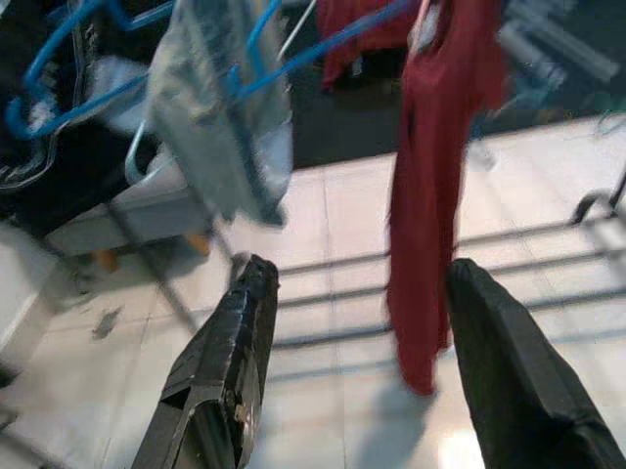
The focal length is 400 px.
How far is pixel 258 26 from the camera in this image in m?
0.389

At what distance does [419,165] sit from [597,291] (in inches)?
28.57

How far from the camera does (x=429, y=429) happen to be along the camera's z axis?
0.764 m

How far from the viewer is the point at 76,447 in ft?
2.809

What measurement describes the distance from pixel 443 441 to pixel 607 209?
2.453 feet

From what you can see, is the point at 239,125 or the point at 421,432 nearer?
the point at 239,125

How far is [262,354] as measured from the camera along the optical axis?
77mm

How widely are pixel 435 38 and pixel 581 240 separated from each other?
2.762 feet

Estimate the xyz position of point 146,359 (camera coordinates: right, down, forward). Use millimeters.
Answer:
(-430, 319, 997)

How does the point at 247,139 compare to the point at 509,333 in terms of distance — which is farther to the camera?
the point at 247,139

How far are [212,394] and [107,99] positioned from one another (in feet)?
1.527

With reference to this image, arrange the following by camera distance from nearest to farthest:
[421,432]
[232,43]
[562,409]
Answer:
[562,409]
[232,43]
[421,432]

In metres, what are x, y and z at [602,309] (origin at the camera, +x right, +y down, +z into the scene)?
(0.614, 0.165, 0.847)

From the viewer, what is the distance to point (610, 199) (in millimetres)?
918

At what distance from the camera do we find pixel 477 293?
0.085 metres

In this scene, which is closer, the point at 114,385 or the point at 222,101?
the point at 222,101

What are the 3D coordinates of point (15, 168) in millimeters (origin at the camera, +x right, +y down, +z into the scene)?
(-333, -71, 436)

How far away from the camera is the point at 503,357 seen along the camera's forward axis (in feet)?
0.237

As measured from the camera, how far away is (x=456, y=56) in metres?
0.366

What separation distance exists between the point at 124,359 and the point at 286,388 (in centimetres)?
45.3

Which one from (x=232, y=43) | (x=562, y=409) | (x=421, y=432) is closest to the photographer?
(x=562, y=409)

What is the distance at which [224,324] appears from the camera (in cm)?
7.5

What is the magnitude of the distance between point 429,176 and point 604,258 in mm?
781
